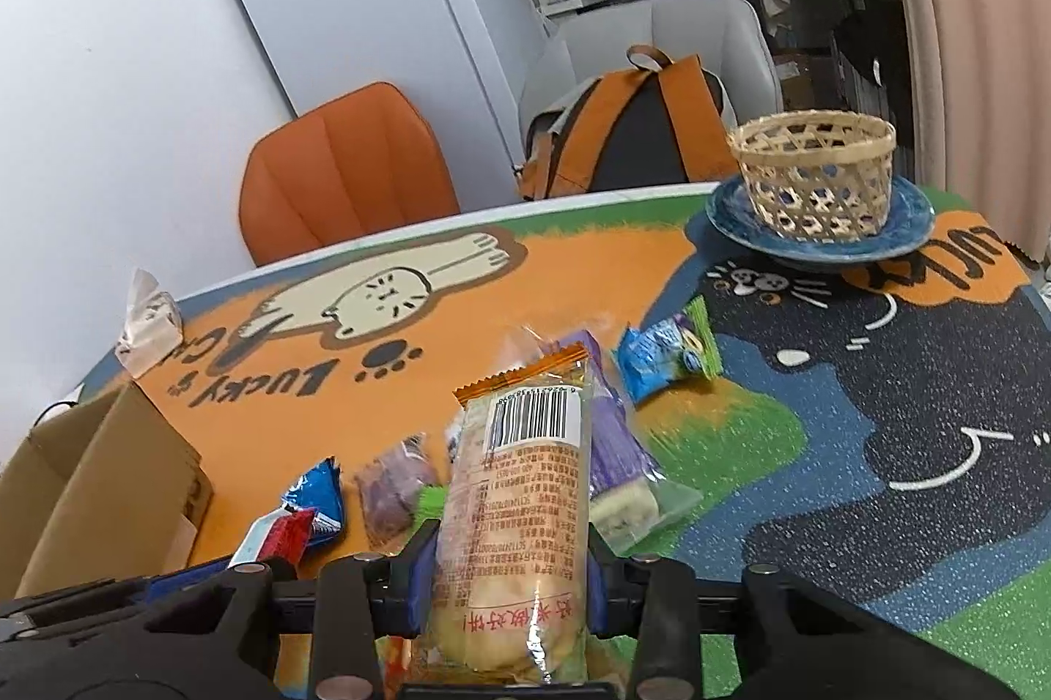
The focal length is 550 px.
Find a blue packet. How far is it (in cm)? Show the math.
Location: (316, 488)
Endpoints: (302, 473), (341, 534)
Size in the image = sqrt((341 - 302)^2 + (534 - 473)^2) = 72 px
Real size ≈ 3.6 cm
Distance = focal length * real size / size in the image = 550 * 3.6 / 72 = 27.5 cm
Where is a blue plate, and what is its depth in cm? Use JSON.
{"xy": [732, 214], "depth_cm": 32.6}
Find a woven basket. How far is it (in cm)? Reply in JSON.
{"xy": [818, 171], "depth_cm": 25.0}
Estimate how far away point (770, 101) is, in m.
0.584
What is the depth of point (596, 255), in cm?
39.9
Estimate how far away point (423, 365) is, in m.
0.365
